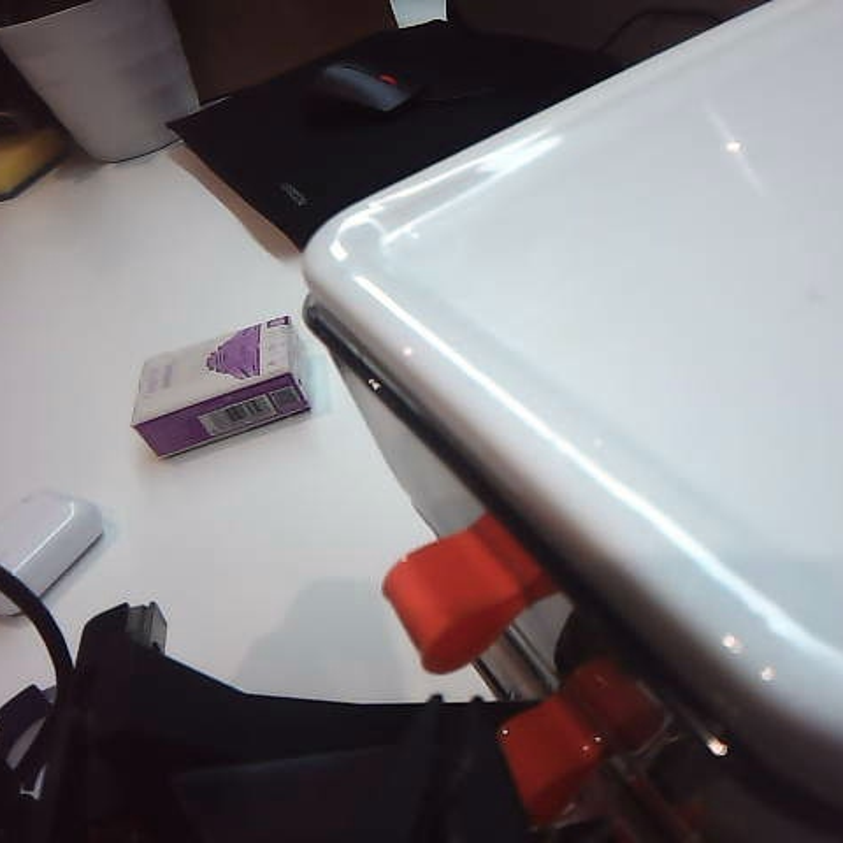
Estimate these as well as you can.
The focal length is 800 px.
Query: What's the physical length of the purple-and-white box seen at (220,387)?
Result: Probably 8cm.
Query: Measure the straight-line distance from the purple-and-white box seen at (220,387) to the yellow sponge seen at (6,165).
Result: Approximately 61cm.
